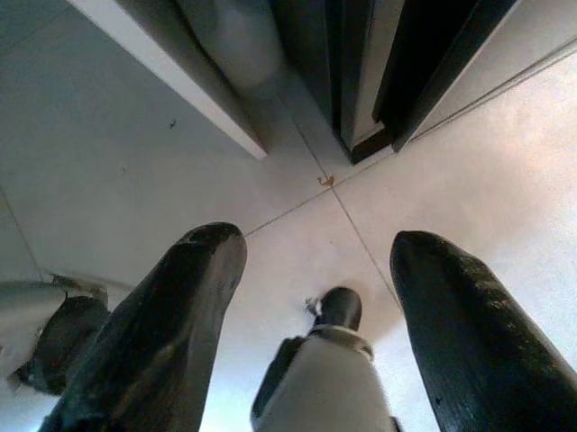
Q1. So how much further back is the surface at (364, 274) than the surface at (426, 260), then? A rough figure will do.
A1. around 53 cm

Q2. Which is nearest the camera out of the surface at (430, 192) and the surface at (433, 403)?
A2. the surface at (433, 403)

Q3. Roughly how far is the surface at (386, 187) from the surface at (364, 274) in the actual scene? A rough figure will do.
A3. around 15 cm

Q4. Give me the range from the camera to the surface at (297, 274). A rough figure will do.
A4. around 62 cm

